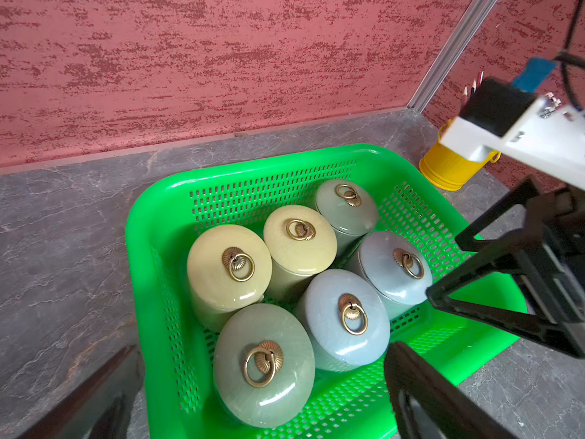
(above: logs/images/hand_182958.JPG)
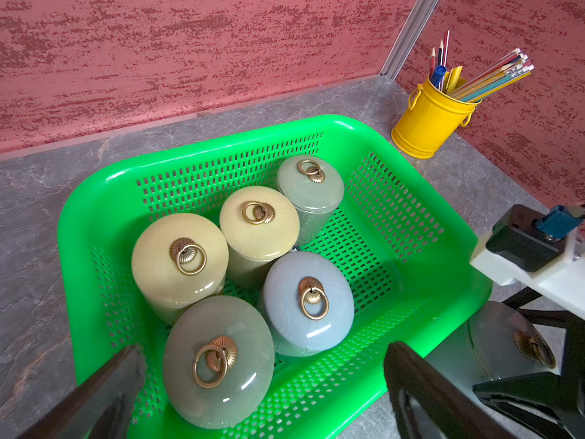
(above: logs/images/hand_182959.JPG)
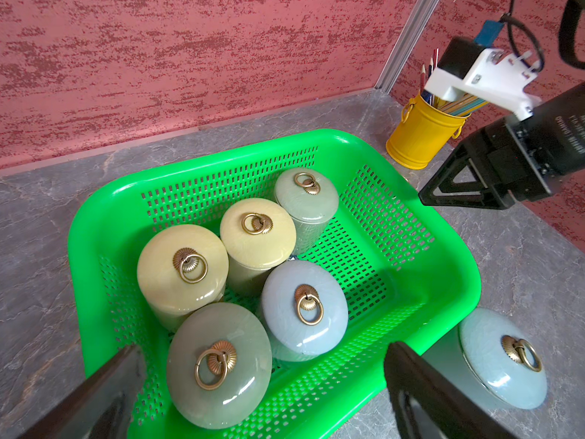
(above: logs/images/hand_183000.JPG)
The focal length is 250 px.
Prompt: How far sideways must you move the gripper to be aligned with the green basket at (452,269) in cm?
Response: 21.1 cm to the right

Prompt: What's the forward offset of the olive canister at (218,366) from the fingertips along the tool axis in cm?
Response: ~5.4 cm

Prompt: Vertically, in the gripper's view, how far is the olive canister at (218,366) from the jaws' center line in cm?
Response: 8.8 cm down

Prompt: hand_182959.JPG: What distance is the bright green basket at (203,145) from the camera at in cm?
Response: ~28.1 cm

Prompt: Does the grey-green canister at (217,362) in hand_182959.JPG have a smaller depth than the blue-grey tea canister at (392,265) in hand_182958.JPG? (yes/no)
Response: yes

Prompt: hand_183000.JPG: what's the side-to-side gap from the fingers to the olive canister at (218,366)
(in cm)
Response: 3.3 cm to the left

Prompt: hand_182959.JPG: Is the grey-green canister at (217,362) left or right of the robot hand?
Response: left

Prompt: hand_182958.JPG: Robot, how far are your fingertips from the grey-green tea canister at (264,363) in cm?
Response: ~10.5 cm

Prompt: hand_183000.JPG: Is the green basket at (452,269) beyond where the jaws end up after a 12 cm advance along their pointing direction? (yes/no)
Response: yes

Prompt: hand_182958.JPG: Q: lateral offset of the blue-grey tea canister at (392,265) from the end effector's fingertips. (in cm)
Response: 13.6 cm to the right

